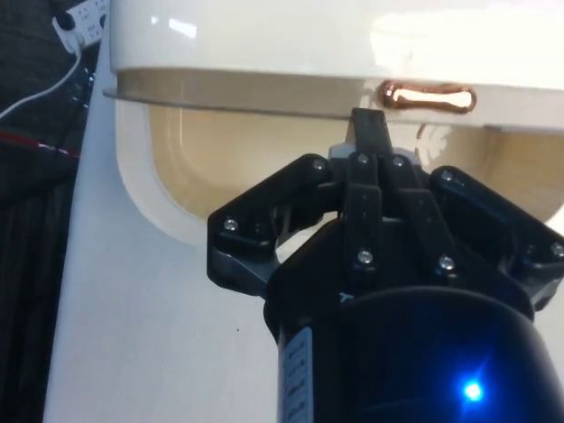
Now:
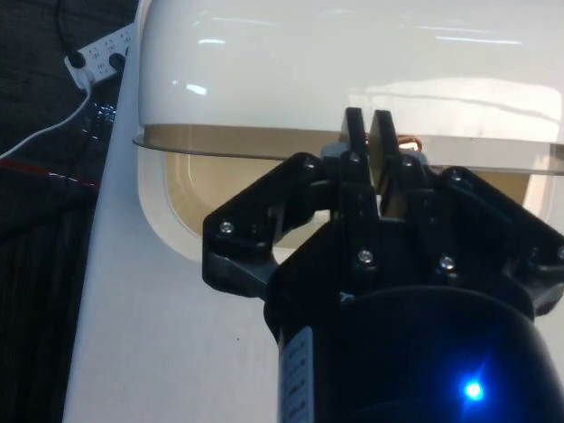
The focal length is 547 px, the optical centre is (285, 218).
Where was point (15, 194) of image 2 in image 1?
[2, 166]
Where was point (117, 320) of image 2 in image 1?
[101, 307]
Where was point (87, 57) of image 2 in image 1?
[77, 18]
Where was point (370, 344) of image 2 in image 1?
on the gripper
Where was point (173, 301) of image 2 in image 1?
[164, 286]
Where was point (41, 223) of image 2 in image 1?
[26, 196]
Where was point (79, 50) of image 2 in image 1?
[68, 11]
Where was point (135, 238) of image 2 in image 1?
[121, 215]
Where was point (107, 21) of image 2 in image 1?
out of view
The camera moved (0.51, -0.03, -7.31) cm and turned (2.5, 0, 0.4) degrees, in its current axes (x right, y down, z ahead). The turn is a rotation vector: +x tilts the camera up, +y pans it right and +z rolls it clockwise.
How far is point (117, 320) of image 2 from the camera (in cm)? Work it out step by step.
Same point in image 1: (101, 307)
Lens distortion: small
With the camera's turn undone = (101, 307) rotated by (-2.5, 0, -0.4) degrees = (100, 333)
Parallax in x = 100 − 117 = -17 px
Pixels from centre = 100 − 285 = -185 px
Depth = (focal length × move right − pixels from centre × move ahead) / parallax = (547 × 0.51 − (-185) × (-7.31)) / (-17) = (278.97 − 1352.35) / (-17) = -1073.38 / (-17) = 63.1 cm
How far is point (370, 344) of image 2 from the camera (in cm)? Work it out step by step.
Same point in image 1: it moves with the camera, so can't triangulate
Estimated depth ≈ 11.5 cm
